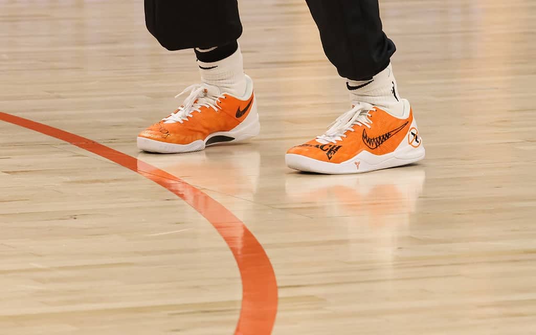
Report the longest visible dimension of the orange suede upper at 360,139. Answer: roughly 0.9 ft
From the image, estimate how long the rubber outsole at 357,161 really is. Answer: roughly 0.9 ft
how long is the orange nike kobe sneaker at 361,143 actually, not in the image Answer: roughly 0.9 ft
